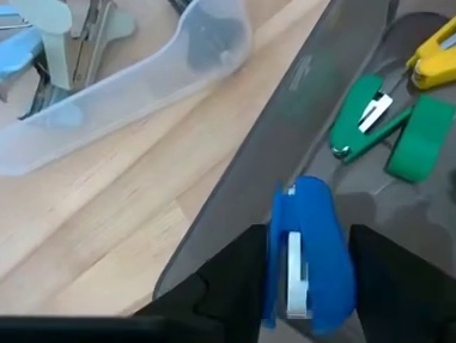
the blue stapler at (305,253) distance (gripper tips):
16 millimeters
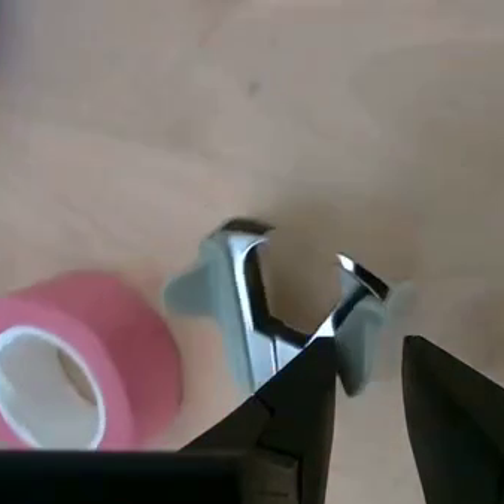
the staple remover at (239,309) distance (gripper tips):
41 millimeters
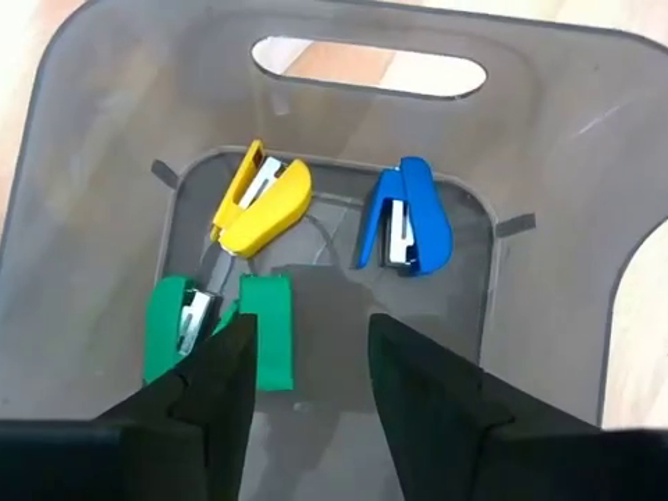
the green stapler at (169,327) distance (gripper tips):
63 millimeters
